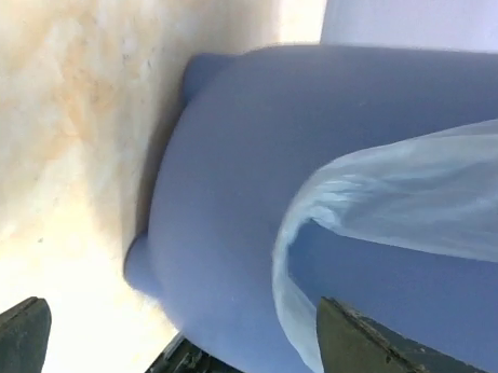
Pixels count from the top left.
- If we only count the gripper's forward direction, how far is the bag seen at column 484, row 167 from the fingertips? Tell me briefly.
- 3.1 cm along the approach axis.
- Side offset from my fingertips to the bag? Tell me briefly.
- Close to 9.4 cm to the right.
